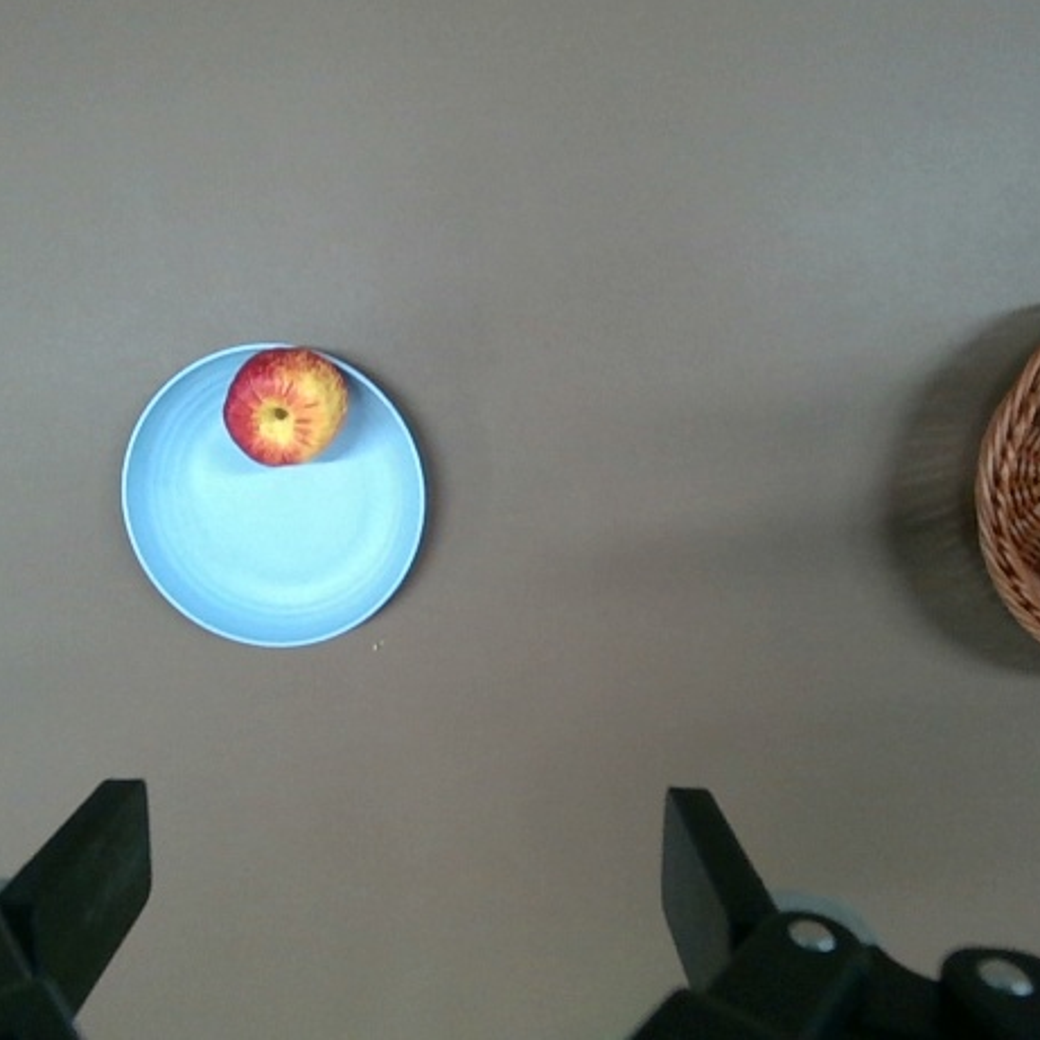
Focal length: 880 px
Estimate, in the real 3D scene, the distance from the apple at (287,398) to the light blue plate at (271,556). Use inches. 5.1 inches
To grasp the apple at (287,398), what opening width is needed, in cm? 7.4 centimetres
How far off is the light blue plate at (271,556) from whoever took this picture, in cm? 59.1 centimetres
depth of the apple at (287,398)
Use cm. 50.8 centimetres
